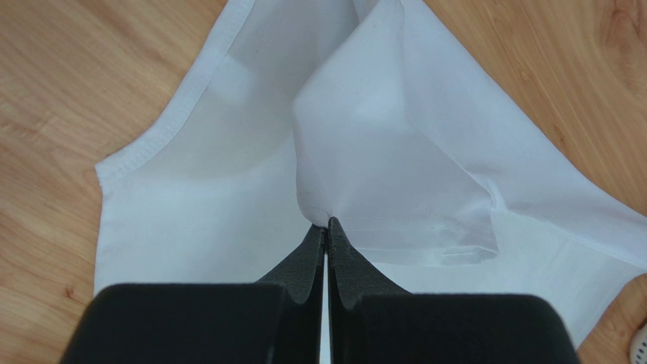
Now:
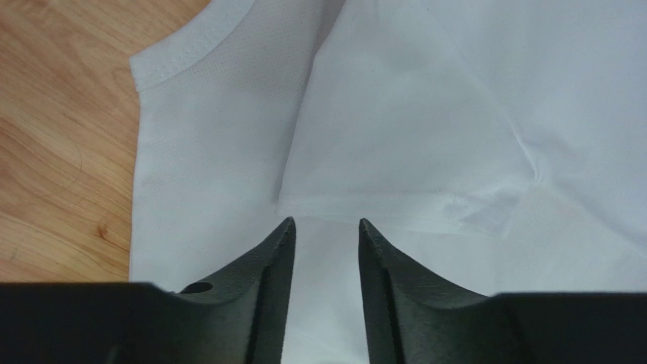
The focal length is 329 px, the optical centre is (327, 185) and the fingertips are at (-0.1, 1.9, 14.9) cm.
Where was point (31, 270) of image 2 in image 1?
[6, 329]
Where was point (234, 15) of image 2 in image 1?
[172, 130]
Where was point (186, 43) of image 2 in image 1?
[136, 151]
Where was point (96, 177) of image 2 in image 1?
[67, 249]
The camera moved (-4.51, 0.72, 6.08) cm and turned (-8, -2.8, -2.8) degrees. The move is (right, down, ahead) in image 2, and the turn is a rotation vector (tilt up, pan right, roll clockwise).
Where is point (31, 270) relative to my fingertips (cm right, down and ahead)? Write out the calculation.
In image 1: (6, 329)
Lens distortion: small, but there's too little parallax to triangulate reliably
Estimated depth: about 17.4 cm
Right of the camera: about -15.9 cm
Down from the camera: about 4.6 cm
From the fingertips = (right, down, depth) - fingertips = (-15.9, 4.6, 17.4) - (-0.1, 1.9, 14.9) = (-15.8, 2.7, 2.5) cm
If I closed now, would that point be between the fingertips? no
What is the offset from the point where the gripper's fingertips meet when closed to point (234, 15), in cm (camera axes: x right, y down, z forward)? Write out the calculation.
In image 1: (172, 130)
Lens distortion: small
Corrected for the turn = (172, 130) rotated by (8, 2.8, 2.8) degrees = (190, 76)
Disparity in y = 76 - 15 = 61 px
Pixels from centre = 76 - 185 = -109 px
Depth = (focal length * move down - pixels from centre * move ahead) / disparity = (329 * 0.72 - (-109) * 6.08) / 61 = (236.88 - (-662.72)) / 61 = 899.6 / 61 = 14.7 cm
Right of the camera = (x - centre x) * depth / focal length = (234 - 327) * 14.7 / 329 = -4.2 cm
Down from the camera = (y - centre y) * depth / focal length = (15 - 185) * 14.7 / 329 = -7.6 cm
From the fingertips = (right, down, depth) - fingertips = (-4.2, -7.6, 14.7) - (-0.1, 1.9, 14.9) = (-4.1, -9.5, -0.2) cm
If I closed now, would that point be between the fingertips? no
